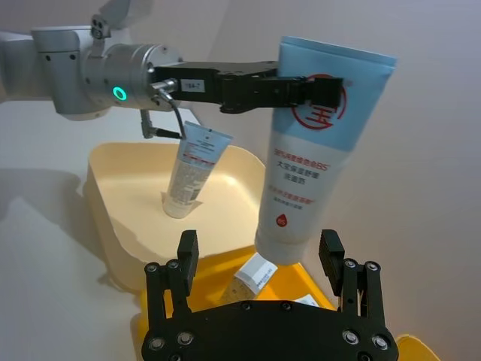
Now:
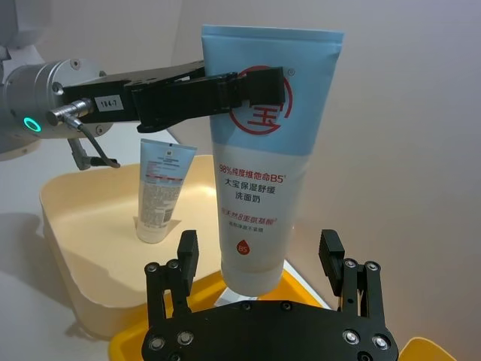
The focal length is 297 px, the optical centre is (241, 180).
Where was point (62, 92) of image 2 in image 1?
[152, 70]
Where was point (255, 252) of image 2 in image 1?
[291, 225]
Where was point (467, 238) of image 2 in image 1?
[468, 254]
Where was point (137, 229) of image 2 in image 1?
[164, 203]
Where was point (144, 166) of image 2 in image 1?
[183, 146]
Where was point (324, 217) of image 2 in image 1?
[336, 219]
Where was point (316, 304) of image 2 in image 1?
[320, 297]
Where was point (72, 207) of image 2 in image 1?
[109, 174]
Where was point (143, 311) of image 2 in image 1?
hidden
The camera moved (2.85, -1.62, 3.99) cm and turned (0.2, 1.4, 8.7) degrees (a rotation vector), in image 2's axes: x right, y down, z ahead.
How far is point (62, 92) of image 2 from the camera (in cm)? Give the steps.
In image 1: (152, 70)
Lens distortion: small
Without the rotation = (152, 70) rotated by (-0.2, -1.4, -8.7) degrees = (128, 86)
Shift in x = 128 − 62 = 66 px
Pixels from centre = 128 − 241 = -113 px
Depth = (focal length × move right − pixels from centre × move ahead) ÷ shift = (297 × 2.85 − (-113) × 3.99) ÷ 66 = (846.45 − (-450.87)) ÷ 66 = 1297.32 ÷ 66 = 19.7 cm
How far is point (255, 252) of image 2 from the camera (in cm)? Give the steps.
In image 1: (291, 225)
Lens distortion: small
Without the rotation = (291, 225) rotated by (-0.2, -1.4, -8.7) degrees = (290, 218)
Shift in x = 290 − 255 = 35 px
Pixels from centre = 290 − 241 = 49 px
Depth = (focal length × move right − pixels from centre × move ahead) ÷ shift = (297 × 2.85 − 49 × 3.99) ÷ 35 = (846.45 − 195.51) ÷ 35 = 650.94 ÷ 35 = 18.6 cm
